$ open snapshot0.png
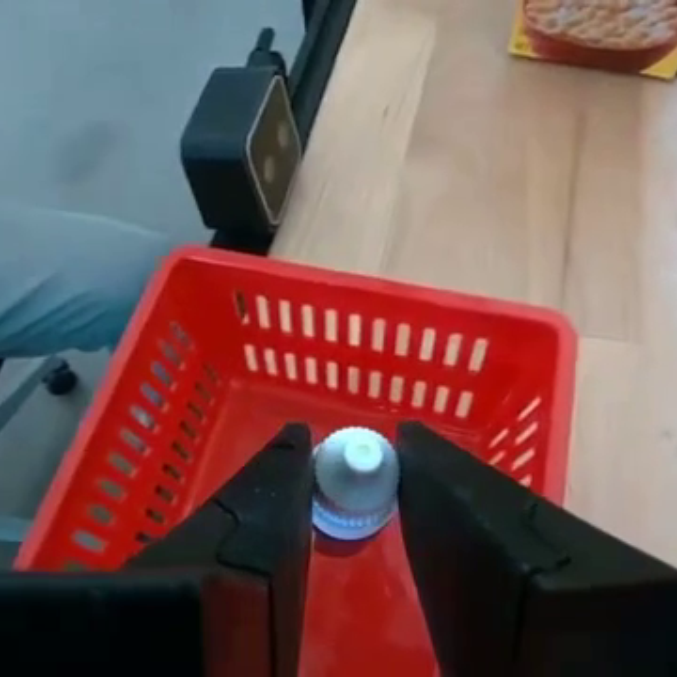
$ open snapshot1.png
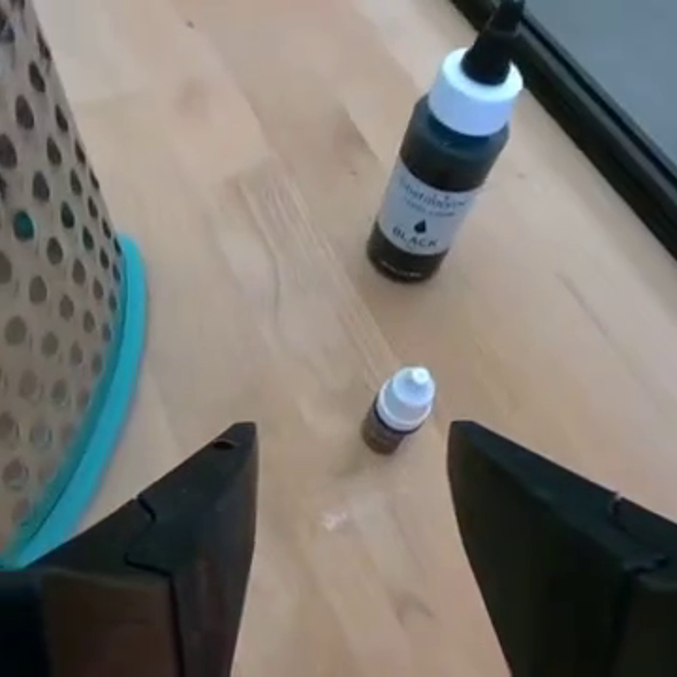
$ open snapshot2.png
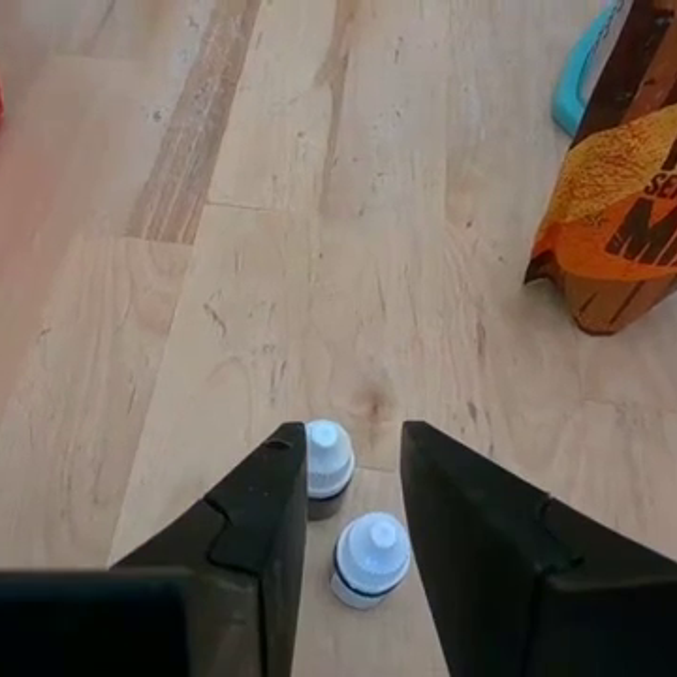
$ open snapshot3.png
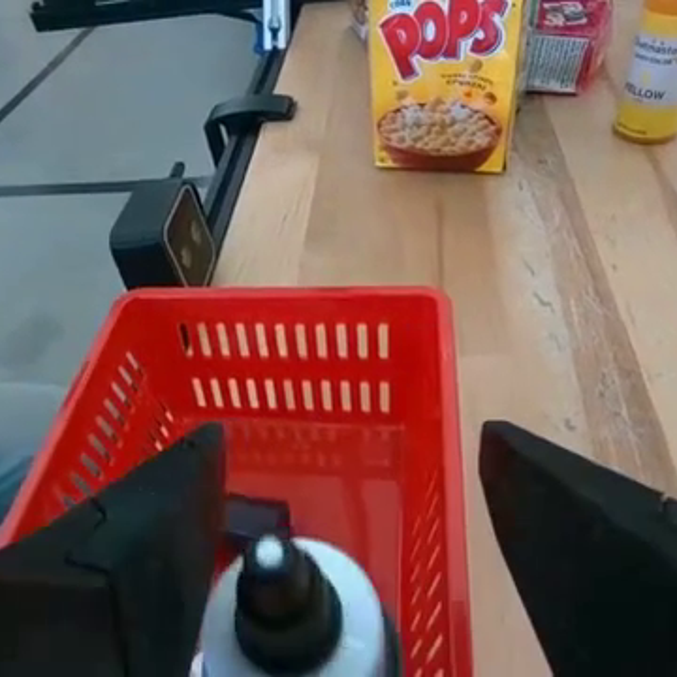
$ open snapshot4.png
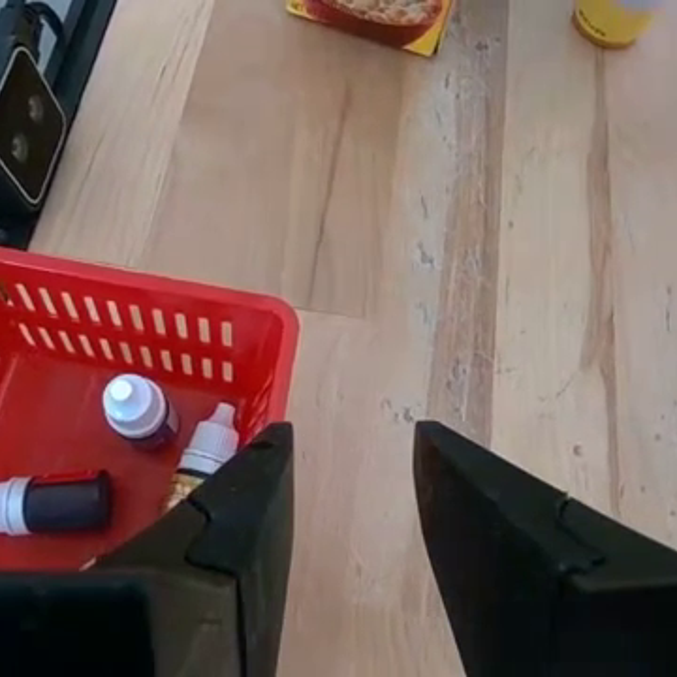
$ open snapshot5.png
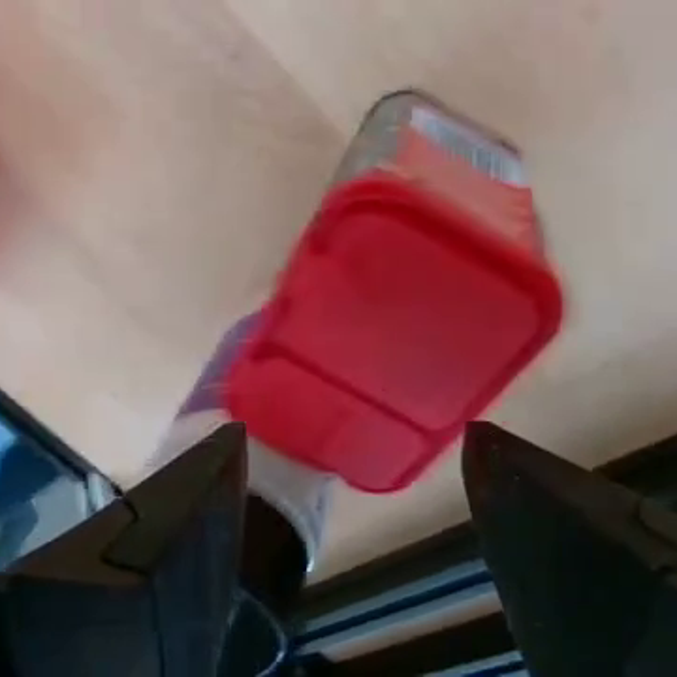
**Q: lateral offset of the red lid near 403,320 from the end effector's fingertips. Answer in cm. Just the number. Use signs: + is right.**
0.9

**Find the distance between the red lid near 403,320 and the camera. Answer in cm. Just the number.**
10.9

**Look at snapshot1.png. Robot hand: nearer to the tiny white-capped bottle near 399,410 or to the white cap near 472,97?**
tiny white-capped bottle

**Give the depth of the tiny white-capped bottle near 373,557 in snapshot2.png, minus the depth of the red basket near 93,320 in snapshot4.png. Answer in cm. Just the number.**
-5.6

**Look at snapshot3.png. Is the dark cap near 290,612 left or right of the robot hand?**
left

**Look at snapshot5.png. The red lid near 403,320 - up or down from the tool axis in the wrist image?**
up

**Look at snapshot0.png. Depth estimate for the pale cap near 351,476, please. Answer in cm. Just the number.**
9.8

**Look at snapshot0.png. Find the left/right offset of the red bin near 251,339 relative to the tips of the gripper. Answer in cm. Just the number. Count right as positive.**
-2.5

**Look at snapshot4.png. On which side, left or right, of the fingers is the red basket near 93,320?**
left

